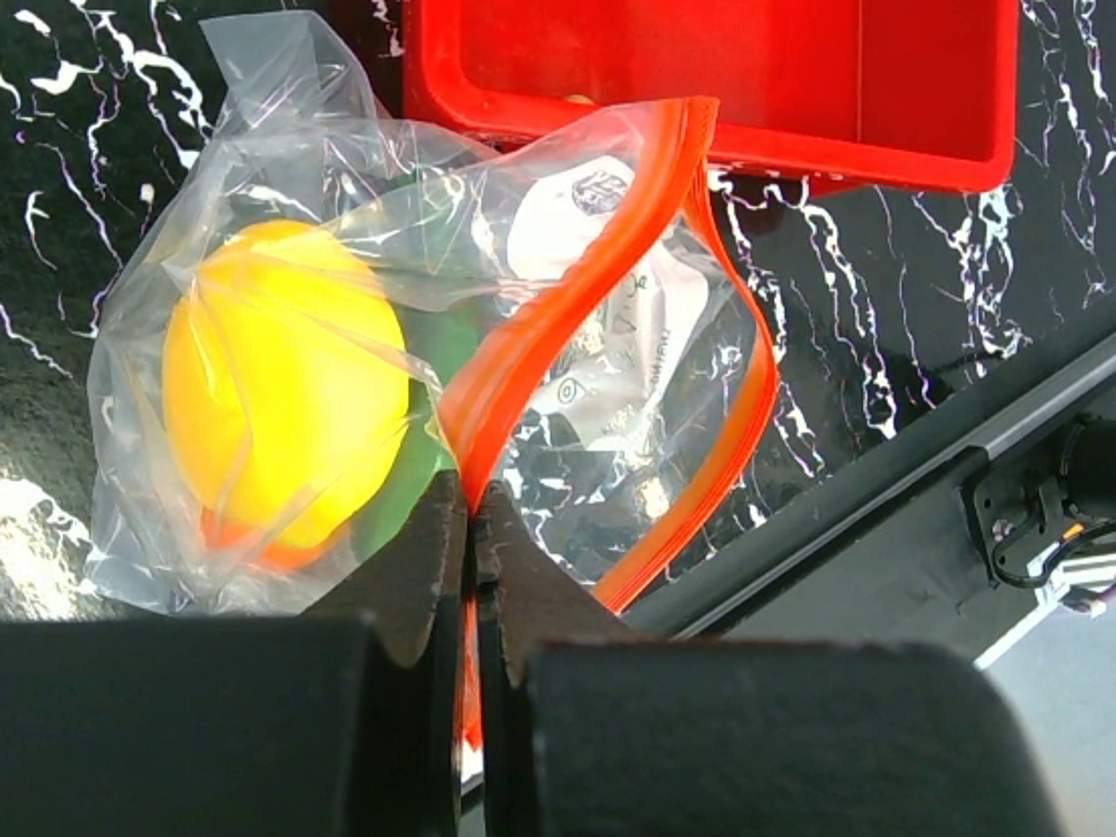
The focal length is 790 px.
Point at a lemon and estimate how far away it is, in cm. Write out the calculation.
Pixel: (286, 405)
Endpoints: (190, 291), (381, 482)
Size in pixels = √((381 − 190)² + (482 − 291)²) = 270 px
Real size ≈ 7.1 cm
Depth = focal length × real size / size in pixels = 790 × 7.1 / 270 = 20.8 cm
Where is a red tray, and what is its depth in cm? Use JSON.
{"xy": [852, 33], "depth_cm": 42.1}
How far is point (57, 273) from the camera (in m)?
0.283
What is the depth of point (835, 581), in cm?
43.8
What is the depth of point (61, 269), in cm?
28.4
